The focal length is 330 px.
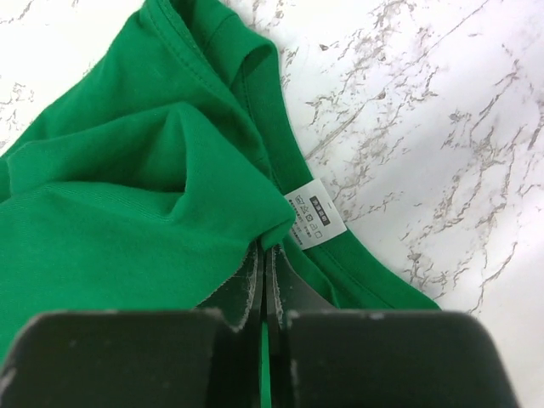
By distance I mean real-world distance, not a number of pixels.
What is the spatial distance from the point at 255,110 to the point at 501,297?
16.8cm

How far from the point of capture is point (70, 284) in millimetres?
158

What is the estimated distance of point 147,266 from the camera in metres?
0.152

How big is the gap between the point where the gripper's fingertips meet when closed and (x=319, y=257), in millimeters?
38

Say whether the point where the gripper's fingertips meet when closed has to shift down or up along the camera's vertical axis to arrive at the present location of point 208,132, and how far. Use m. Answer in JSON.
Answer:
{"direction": "up", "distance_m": 0.051}

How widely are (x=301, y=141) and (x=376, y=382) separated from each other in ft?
0.488

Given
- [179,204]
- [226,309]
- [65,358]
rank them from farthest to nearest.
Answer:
[179,204]
[226,309]
[65,358]

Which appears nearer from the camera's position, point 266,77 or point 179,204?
point 179,204

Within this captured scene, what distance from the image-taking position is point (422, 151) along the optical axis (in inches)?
6.67

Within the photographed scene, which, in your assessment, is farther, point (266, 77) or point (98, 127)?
point (266, 77)

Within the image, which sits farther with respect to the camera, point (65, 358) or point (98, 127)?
point (98, 127)

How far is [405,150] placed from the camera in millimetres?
170

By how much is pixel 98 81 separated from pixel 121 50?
0.061 feet

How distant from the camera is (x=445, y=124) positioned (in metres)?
0.167

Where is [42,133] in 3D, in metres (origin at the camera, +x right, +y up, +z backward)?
(-0.113, 0.036, -0.163)

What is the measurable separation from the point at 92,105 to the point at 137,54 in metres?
0.033

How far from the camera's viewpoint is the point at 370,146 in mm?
170

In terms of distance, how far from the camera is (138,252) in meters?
0.150

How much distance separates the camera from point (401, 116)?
16.7cm

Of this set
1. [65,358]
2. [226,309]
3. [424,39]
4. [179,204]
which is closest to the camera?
[65,358]

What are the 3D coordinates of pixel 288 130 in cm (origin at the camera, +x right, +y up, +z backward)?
(0.9, 3.7, -16.7)

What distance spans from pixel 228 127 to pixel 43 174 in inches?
3.18

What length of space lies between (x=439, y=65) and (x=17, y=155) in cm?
19.6

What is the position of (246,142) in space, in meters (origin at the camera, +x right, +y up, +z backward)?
(-0.011, 0.030, -0.160)

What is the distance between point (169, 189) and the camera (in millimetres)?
154

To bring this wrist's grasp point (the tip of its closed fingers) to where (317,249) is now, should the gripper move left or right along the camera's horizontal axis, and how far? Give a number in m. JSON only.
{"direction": "right", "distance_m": 0.026}

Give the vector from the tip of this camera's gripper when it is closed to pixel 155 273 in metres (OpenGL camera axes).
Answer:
(-0.051, -0.011, -0.004)
